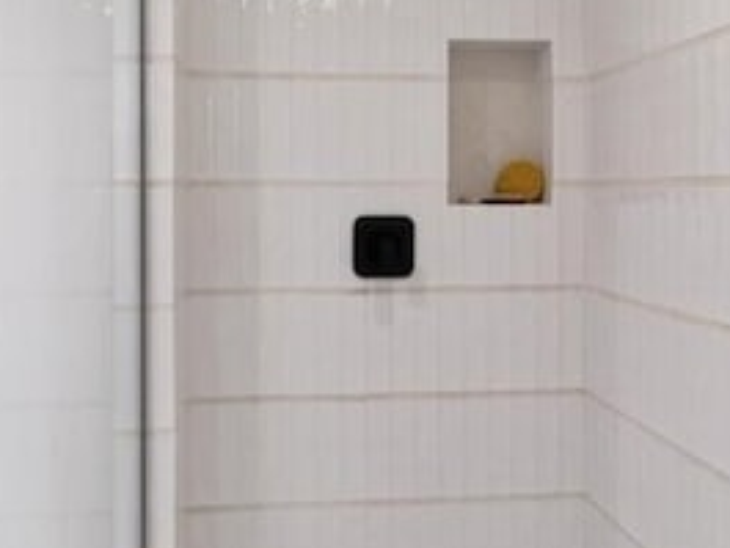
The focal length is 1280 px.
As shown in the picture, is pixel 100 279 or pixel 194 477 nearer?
pixel 100 279

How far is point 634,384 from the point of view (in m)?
3.09

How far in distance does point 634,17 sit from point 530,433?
1217 mm

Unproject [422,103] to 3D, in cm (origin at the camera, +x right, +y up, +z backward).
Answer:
(16, 47, -355)

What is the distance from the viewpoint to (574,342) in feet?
11.8

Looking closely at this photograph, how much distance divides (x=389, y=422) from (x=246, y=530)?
0.48 meters

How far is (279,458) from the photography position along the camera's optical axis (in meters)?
3.57

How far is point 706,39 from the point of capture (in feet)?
8.28

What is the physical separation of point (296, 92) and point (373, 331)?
2.26 ft

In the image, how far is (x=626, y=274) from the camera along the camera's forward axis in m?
3.15

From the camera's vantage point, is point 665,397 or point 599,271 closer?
point 665,397

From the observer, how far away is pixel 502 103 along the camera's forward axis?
371cm

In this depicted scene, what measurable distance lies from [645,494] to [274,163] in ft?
4.37

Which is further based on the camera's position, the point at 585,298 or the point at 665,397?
the point at 585,298

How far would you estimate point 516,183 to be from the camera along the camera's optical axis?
3.57 metres

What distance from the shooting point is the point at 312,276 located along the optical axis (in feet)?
11.6

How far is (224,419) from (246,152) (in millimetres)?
727

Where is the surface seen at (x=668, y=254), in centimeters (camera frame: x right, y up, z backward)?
(68, 4, -281)

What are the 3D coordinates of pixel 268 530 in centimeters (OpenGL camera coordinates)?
(-26, -70, -358)

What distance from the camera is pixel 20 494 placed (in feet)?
5.65

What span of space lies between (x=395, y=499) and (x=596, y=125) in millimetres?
1177
